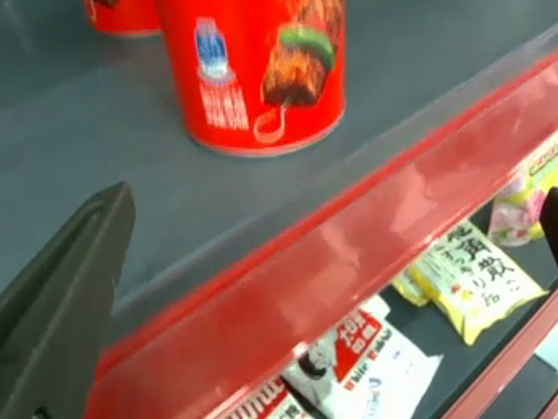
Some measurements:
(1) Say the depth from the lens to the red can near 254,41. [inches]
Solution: That's 6.7 inches.
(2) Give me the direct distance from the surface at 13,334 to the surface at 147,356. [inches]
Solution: Around 2.6 inches, point to point.
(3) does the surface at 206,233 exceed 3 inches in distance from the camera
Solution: yes
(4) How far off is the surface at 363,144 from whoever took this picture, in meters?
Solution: Depth: 0.201 meters.
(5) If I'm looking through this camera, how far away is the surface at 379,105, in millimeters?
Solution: 220 millimeters.
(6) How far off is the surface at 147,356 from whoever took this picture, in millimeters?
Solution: Roughly 148 millimeters from the viewpoint.
